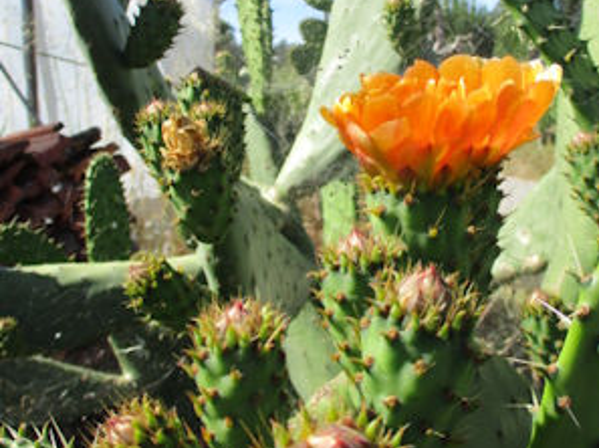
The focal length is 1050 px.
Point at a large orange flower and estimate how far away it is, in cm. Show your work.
Position in the image: (442, 118)
Edge pixels: (341, 138), (555, 93)
Size in the image = sqrt((555 - 341)^2 + (138 - 93)^2) = 219 px
Actual size: about 8.1 cm
Depth = focal length * actual size / size in the image = 1050 * 8.1 / 219 = 38.8 cm
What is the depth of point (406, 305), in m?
0.34
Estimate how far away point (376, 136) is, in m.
0.39
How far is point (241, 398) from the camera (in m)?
0.36
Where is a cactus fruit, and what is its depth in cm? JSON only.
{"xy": [420, 356], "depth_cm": 33.8}
